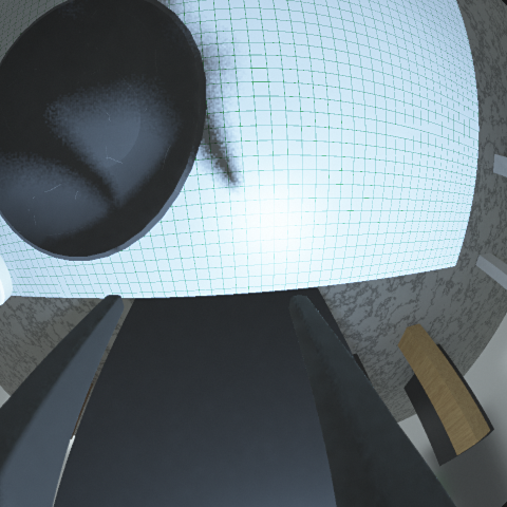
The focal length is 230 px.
The bowl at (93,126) is positioned to the gripper's left.
The separation between the fingertips and point (408,258) measures 21.5 cm.
For a straight-on approach to point (440,139), shift the end effector 20.7 cm to the right and 9.9 cm up.
Right now, point (301,236) is 11.3 cm from the gripper tips.
The approach-axis offset between the TCP and the bowl is 8.2 cm.
